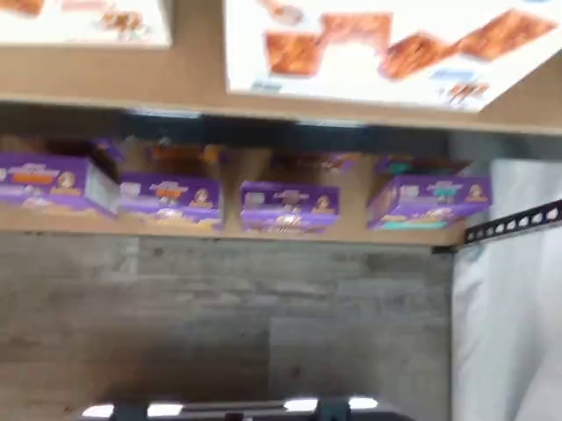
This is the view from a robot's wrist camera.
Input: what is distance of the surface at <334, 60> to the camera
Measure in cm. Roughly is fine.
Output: 24 cm
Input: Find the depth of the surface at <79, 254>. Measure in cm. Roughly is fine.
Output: 97 cm
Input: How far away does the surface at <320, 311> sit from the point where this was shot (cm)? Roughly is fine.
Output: 99 cm
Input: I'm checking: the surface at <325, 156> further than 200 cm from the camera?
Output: no
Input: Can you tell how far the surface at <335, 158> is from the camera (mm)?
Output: 868 mm
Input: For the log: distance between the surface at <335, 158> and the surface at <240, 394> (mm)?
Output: 457 mm
